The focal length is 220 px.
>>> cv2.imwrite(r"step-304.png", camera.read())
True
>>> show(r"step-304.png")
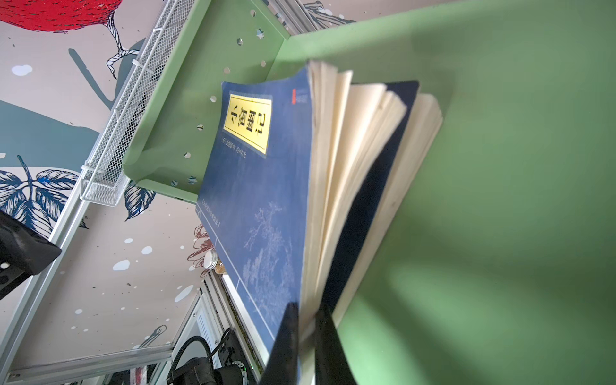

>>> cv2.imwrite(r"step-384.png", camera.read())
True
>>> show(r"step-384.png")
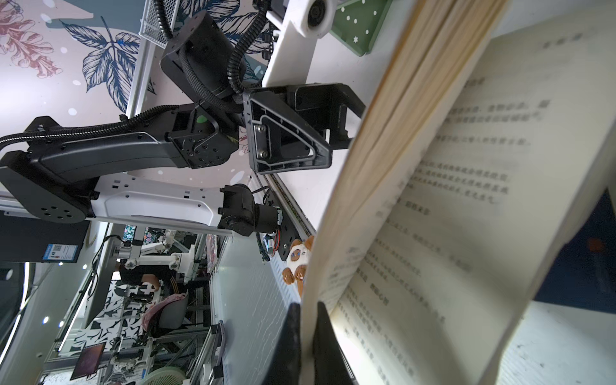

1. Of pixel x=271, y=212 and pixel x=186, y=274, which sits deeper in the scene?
Pixel x=186, y=274.
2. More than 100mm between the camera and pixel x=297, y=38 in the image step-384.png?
Yes.
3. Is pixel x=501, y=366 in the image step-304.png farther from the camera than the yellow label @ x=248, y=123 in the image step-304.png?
No.
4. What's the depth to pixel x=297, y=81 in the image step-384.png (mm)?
214mm.
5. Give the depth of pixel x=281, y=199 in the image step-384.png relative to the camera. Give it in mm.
554mm.
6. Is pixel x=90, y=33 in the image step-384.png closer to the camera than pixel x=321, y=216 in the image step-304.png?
No.
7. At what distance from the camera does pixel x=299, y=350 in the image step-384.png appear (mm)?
70mm.
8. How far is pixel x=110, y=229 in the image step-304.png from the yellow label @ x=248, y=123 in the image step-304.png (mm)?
558mm.
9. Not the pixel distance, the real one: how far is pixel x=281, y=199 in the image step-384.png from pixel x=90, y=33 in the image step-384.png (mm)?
569mm.
